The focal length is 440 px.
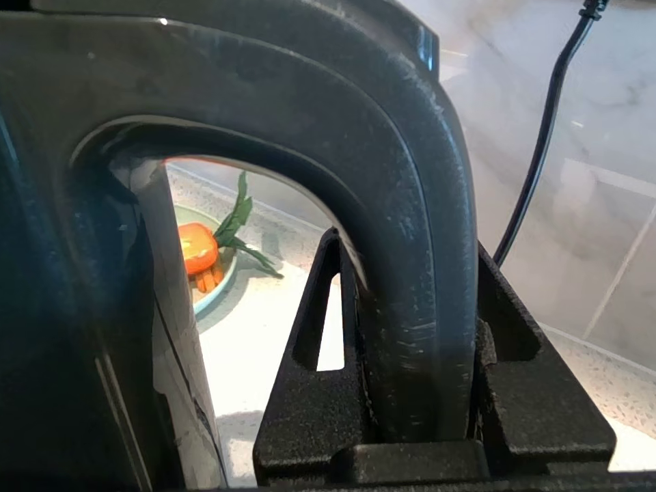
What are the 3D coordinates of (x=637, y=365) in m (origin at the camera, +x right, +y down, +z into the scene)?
(0.243, 0.094, 0.323)

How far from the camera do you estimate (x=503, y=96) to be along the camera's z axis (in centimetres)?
27.0

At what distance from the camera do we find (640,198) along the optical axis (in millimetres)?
274

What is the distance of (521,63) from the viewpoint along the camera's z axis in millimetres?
257

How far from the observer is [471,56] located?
0.896ft

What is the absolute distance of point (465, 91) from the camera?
0.935 ft

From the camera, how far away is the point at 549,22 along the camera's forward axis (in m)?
0.240

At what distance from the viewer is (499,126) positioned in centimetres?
28.1

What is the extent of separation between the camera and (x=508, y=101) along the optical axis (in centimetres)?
27.0

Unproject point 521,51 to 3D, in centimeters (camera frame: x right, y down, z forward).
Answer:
(11.6, -11.7, 25.4)

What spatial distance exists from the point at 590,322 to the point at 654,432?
0.287 feet

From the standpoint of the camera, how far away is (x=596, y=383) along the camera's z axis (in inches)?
12.64

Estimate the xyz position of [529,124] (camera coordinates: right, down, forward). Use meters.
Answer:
(0.128, -0.078, 0.270)
